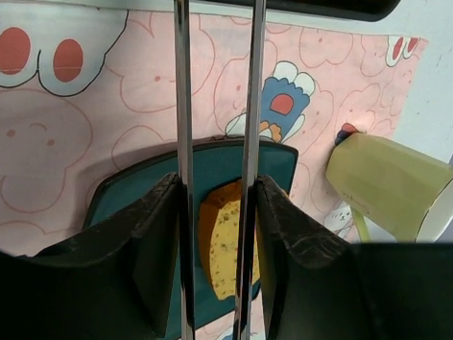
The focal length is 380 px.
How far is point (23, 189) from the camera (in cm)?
20.5
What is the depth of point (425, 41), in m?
0.41
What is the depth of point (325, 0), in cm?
26.9
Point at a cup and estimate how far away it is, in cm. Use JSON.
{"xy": [410, 193], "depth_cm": 31.5}
